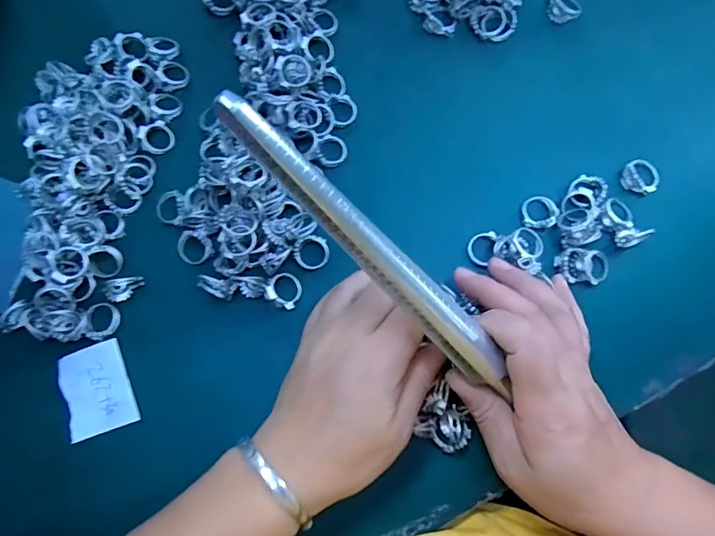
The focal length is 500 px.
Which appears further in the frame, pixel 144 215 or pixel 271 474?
pixel 144 215

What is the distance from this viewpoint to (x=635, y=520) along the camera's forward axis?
24.2cm

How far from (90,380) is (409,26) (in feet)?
1.053

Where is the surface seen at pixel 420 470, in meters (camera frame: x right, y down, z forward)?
(0.037, 0.119, 0.291)

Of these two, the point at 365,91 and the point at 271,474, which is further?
the point at 365,91

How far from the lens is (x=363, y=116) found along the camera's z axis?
0.341m

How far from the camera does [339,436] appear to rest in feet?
0.780

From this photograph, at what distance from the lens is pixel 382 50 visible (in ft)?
1.160

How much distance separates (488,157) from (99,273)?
0.268m

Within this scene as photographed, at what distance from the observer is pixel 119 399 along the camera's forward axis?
0.993 feet

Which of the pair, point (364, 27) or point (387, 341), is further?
point (364, 27)

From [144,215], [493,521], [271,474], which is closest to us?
[271,474]

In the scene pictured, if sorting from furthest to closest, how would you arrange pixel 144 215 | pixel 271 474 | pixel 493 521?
pixel 144 215, pixel 493 521, pixel 271 474

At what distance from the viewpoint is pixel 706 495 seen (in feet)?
0.830

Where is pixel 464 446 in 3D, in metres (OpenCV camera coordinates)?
(0.063, 0.106, 0.293)

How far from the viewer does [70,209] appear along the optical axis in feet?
1.018

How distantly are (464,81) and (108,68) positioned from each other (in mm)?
247

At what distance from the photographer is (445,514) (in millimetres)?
288

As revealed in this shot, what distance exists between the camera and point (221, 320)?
1.024 ft

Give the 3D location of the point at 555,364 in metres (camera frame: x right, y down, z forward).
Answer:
(0.095, 0.046, 0.239)

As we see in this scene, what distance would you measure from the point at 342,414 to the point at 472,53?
0.879 feet

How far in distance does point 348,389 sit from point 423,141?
18.5 cm

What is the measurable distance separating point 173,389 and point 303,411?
10.2cm
